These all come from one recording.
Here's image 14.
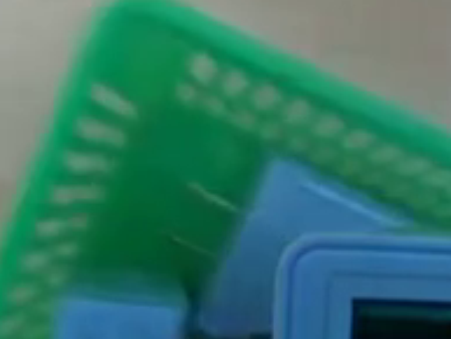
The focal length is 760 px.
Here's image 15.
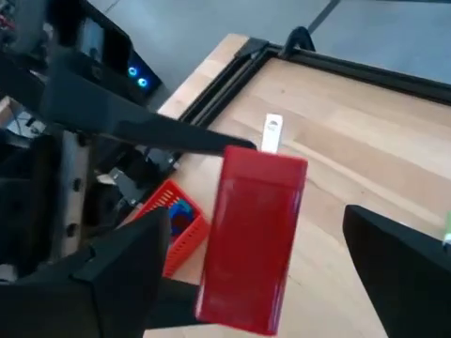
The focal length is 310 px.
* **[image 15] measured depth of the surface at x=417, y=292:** 7.0 centimetres
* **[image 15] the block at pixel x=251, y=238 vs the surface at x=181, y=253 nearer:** The block at pixel x=251, y=238
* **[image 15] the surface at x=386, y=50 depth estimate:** 159.4 centimetres
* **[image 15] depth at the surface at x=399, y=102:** 44.7 centimetres
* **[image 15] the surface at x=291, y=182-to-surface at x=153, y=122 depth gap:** 2.4 centimetres
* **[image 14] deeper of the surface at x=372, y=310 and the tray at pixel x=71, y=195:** The tray at pixel x=71, y=195
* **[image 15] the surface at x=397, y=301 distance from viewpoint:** 7.8 centimetres
